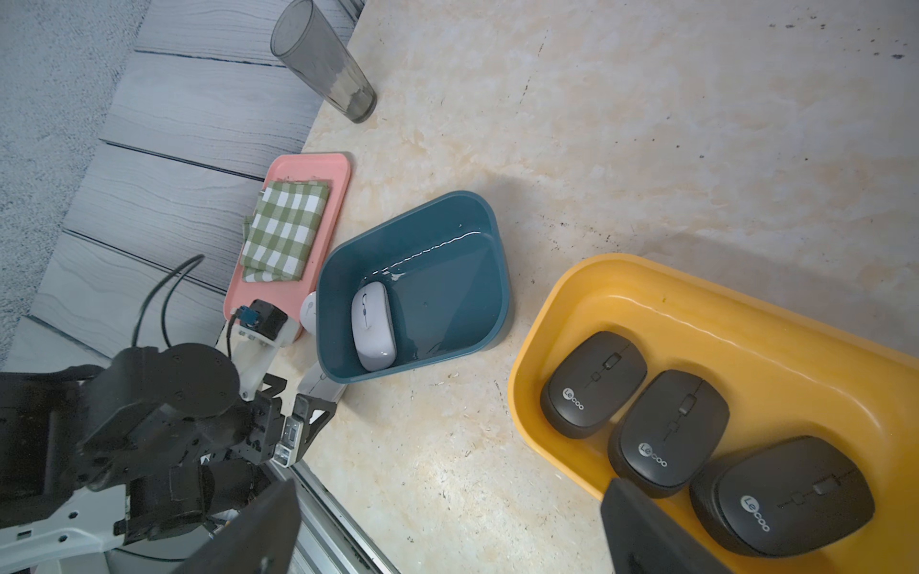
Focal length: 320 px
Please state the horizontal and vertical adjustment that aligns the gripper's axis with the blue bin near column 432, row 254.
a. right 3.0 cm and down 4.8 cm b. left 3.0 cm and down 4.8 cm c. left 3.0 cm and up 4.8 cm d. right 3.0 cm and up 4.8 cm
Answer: b. left 3.0 cm and down 4.8 cm
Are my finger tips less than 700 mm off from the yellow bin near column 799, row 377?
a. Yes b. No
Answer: a. Yes
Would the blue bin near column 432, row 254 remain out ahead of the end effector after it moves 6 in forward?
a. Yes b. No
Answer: a. Yes
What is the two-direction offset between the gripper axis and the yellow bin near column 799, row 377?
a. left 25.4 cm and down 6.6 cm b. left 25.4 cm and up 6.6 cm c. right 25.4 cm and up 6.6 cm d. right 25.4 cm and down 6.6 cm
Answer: d. right 25.4 cm and down 6.6 cm
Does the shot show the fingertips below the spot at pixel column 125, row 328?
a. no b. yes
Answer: b. yes
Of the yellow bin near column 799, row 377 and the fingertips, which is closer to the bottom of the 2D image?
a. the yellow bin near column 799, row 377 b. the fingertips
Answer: b. the fingertips
